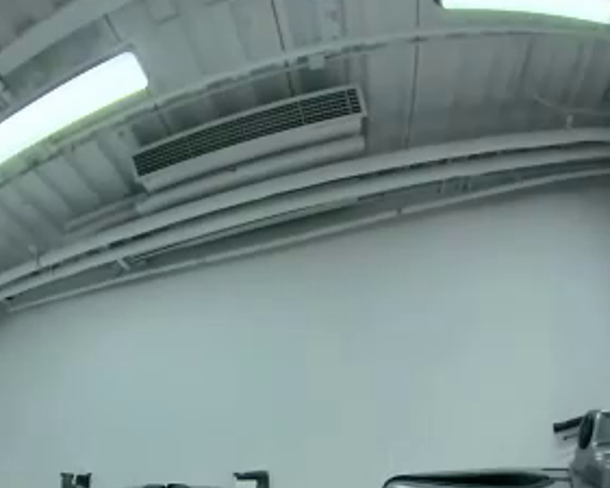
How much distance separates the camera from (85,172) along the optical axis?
2.08m

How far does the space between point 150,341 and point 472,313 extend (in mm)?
2229

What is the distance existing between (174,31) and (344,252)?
1775 mm

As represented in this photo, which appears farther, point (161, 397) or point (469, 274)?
point (469, 274)

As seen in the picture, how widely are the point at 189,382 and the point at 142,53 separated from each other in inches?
81.77

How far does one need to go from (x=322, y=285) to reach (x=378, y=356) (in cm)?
61.5

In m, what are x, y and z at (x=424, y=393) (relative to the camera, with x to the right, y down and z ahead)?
(0.749, 0.827, 1.912)

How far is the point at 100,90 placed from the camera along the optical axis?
4.574 feet

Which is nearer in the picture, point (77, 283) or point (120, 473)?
point (120, 473)

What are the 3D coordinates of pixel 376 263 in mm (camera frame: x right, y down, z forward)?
(501, 128, 2466)

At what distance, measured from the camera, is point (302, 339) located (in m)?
2.14

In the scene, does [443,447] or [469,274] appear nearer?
[443,447]

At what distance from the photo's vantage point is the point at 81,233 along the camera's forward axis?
2.28 meters

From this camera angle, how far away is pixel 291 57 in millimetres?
1774

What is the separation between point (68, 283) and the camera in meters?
2.48

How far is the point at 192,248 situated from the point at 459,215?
2.08 meters

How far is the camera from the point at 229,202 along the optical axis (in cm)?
218.9

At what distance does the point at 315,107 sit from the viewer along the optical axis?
206.9cm

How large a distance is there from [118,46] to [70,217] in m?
1.50

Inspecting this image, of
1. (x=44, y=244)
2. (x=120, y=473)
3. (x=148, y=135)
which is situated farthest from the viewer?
(x=44, y=244)

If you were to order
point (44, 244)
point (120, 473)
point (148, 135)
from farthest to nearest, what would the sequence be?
1. point (44, 244)
2. point (148, 135)
3. point (120, 473)

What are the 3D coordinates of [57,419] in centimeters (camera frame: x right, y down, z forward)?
(-181.4, 131.8, 176.0)

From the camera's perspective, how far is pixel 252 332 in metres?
2.19
